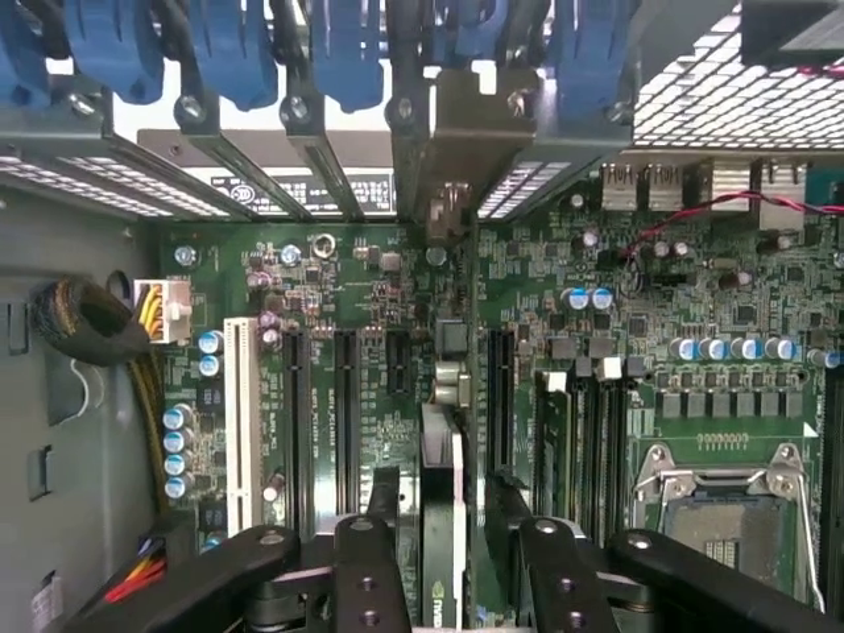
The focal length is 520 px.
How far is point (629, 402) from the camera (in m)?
0.214
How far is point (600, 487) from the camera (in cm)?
21.4
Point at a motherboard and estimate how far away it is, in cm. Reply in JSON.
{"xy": [631, 363], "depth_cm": 19.6}
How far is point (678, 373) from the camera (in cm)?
21.5
